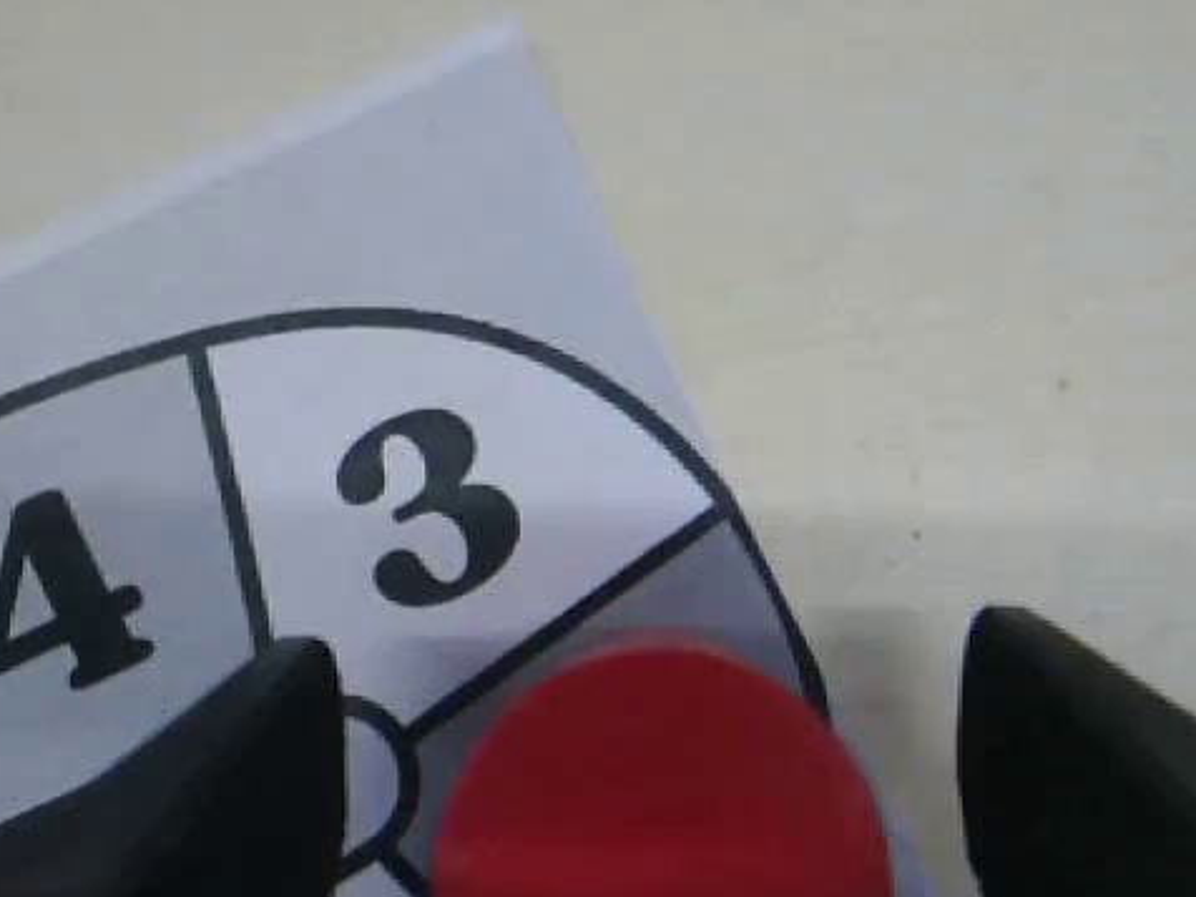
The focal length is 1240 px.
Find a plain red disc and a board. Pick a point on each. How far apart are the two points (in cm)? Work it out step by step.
Plain red disc: at (662, 883), depth ≈ 9.0 cm
Board: at (337, 385), depth ≈ 15.1 cm
Difference in the image plane ≈ 5.3 cm
Depth difference = 15.1 - 9.0 = 6.1 cm
Straight-line distance = sqrt(difference in the image plane^2 + depth difference^2) = sqrt(5.3^2 + 6.1^2) = 8.1 cm
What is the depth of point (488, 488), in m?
0.15
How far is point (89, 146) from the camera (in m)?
0.16
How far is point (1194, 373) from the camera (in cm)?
14.8
